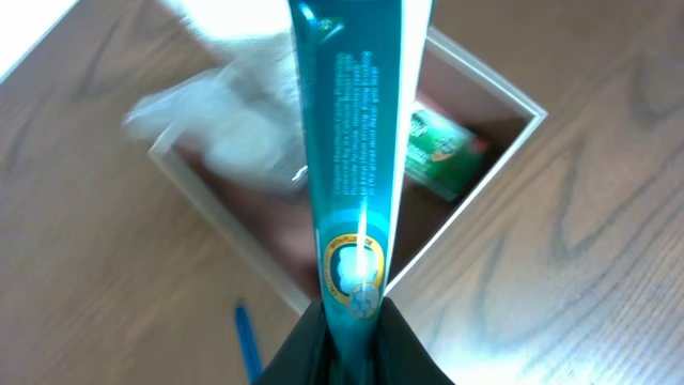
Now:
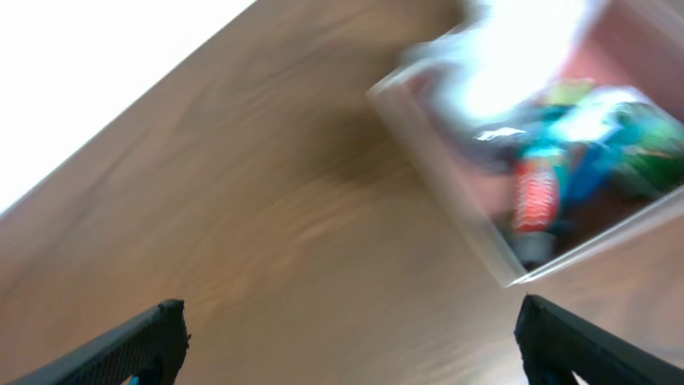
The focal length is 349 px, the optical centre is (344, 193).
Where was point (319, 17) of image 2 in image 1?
[84, 79]
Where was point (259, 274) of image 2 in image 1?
out of view
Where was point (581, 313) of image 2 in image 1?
[423, 330]
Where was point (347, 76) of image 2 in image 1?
[132, 140]
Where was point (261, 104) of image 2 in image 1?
[34, 196]
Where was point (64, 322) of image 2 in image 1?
out of view
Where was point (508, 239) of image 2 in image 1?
hidden
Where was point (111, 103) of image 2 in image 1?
out of view
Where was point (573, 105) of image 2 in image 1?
hidden
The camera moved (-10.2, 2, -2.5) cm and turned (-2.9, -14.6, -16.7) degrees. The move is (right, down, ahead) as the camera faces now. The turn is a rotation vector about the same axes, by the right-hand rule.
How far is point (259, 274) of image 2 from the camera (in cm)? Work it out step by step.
Same point in image 1: out of view, so can't triangulate
Depth ≈ 39.9 cm
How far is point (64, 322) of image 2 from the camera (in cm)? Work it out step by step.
Same point in image 1: out of view, so can't triangulate
Depth ≈ 47.9 cm
